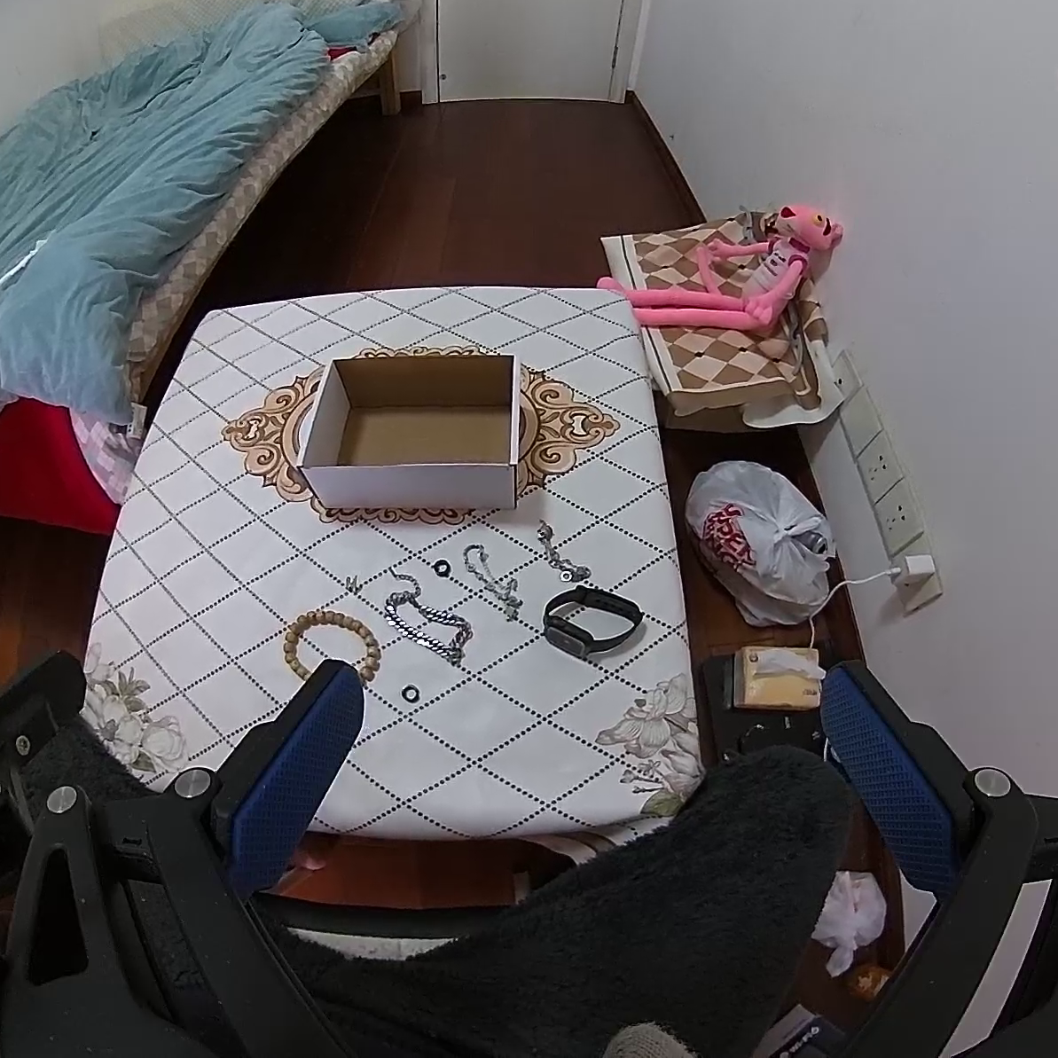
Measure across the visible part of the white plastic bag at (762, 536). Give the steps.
Physical size ≈ 31.9 cm
Edge pixels: (712, 465), (817, 614)
Apparent size = √((817 − 712)² + (614 − 465)²) = 182 px
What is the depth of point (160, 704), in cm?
34.3
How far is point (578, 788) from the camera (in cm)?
36.8
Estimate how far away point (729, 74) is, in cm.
107.9
